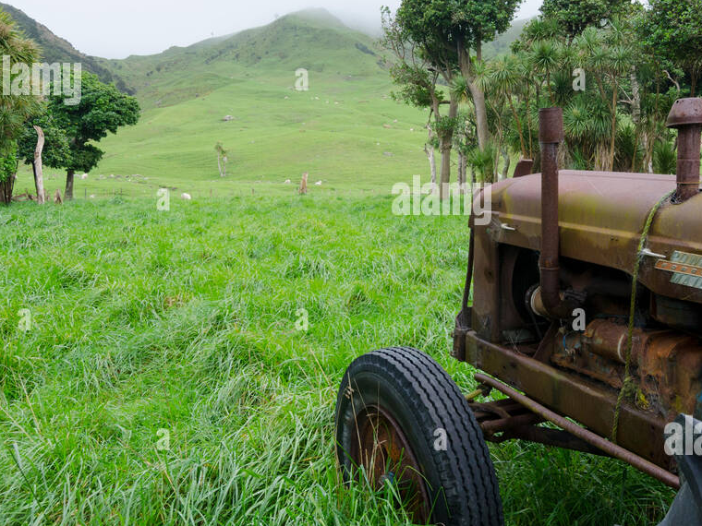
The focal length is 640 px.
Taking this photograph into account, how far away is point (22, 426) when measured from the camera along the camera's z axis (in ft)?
13.8

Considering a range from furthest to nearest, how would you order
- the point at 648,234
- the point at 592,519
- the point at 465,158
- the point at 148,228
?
the point at 465,158
the point at 148,228
the point at 592,519
the point at 648,234

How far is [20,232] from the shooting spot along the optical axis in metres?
12.8

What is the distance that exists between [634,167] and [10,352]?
1816 cm

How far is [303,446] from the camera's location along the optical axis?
151 inches

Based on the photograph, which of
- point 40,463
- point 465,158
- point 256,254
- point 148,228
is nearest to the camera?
point 40,463

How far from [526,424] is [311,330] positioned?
134 inches

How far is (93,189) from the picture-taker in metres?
40.5

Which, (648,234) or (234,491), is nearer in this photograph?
(648,234)

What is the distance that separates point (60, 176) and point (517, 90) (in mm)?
43568

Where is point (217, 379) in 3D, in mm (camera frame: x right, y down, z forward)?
(-994, 890, 5143)

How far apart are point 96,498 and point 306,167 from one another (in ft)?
182

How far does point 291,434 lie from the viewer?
3.88 m

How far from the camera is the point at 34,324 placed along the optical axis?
6339 mm

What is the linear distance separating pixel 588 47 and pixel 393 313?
1832cm

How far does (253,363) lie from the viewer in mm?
5201

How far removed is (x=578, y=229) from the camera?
2.50 metres

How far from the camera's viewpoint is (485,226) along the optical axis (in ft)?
10.5

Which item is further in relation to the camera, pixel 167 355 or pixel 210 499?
pixel 167 355

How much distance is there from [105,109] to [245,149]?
121 ft

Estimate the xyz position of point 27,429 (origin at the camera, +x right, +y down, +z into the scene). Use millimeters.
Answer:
(-1924, 1001, 4231)

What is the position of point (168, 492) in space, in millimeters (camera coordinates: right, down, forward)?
(-881, 1133, 3375)
